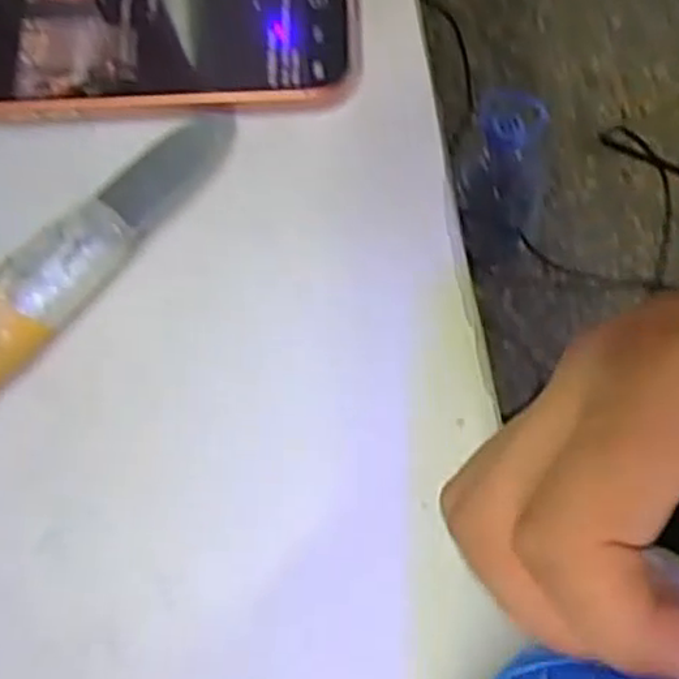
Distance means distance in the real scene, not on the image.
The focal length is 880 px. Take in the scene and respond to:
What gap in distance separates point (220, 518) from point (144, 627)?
0.038 meters

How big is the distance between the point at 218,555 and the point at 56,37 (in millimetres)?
188

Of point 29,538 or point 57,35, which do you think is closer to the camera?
point 29,538

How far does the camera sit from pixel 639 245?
40.74 inches

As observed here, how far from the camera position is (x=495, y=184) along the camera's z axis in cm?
101.4

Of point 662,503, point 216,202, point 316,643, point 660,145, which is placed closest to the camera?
point 662,503

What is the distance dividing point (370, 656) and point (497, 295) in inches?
32.17

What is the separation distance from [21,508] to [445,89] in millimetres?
1011

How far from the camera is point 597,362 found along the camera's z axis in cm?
17.5

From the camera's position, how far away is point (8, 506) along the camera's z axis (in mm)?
283

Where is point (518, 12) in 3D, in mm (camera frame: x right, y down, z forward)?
(239, -437, 1149)

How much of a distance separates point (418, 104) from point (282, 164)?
5.3 cm

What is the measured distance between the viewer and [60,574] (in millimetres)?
277

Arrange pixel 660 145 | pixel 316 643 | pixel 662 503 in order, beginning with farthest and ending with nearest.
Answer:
pixel 660 145
pixel 316 643
pixel 662 503

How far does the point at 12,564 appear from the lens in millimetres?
279

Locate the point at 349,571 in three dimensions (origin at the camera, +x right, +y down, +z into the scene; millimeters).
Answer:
(4, 71, 272)

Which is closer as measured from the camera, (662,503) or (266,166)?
(662,503)

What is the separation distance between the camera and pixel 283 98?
0.303m

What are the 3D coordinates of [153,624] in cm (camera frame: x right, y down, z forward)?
(-5.5, 8.6, 27.1)

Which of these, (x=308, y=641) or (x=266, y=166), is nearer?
(x=308, y=641)

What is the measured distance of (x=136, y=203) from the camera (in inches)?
11.76

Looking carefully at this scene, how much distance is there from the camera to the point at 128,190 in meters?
0.300
